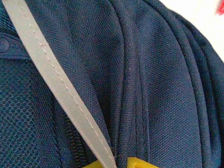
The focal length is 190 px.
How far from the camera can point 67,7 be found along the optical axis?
105mm

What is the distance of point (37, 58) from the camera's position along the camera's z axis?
8.0 cm

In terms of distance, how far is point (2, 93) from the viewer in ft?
0.328

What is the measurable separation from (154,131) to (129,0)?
80 mm

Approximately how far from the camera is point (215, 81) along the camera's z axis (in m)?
0.118

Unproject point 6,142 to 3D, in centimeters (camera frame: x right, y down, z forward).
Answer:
(-5.2, 2.9, 9.5)

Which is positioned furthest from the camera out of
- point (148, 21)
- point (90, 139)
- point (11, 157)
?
point (148, 21)

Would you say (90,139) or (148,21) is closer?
(90,139)

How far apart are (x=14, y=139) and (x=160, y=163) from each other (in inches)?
2.92

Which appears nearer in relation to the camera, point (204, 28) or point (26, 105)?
point (26, 105)

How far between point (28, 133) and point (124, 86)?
54 millimetres

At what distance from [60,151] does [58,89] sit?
3.4 cm

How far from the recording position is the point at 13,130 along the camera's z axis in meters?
0.096

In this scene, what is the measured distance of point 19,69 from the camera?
10.3 cm

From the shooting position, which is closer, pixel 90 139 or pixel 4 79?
pixel 90 139

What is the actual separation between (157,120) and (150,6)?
0.070 m

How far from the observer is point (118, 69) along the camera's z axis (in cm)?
9.2

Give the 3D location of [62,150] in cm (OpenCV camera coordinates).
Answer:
(-2.4, 3.2, 9.2)

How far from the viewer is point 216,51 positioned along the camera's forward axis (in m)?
0.406

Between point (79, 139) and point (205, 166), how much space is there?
6.9 cm

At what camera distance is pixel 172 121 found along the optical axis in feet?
0.328

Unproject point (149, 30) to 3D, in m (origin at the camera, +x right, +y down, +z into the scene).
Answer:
(0.022, -0.031, 0.116)

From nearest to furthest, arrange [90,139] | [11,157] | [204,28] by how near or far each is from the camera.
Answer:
[90,139] < [11,157] < [204,28]
